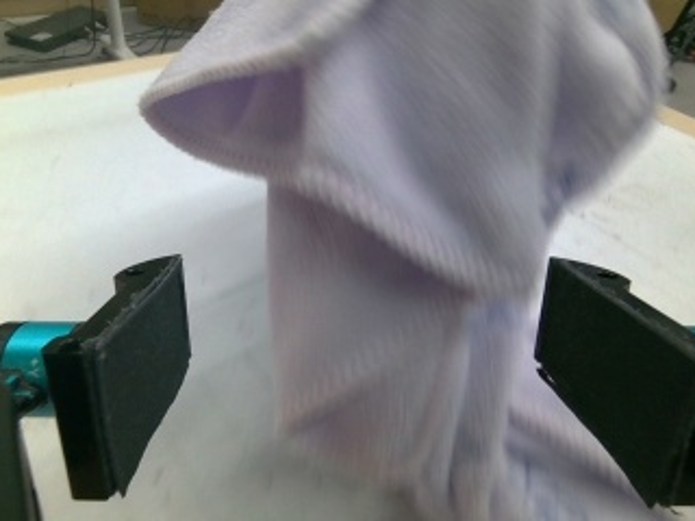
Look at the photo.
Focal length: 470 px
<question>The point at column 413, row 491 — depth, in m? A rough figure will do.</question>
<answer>0.16 m, roughly.</answer>
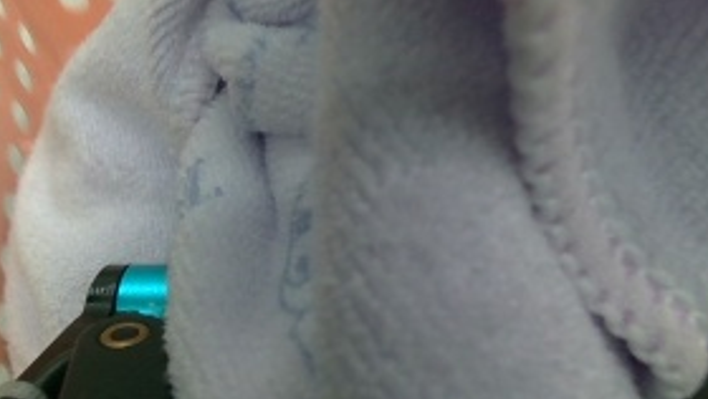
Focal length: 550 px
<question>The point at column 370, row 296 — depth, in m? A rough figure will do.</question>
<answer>0.05 m, roughly.</answer>
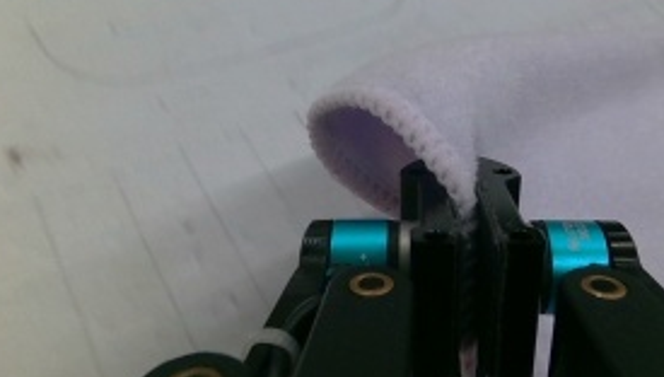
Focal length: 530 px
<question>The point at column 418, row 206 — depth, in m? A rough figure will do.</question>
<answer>0.10 m, roughly.</answer>
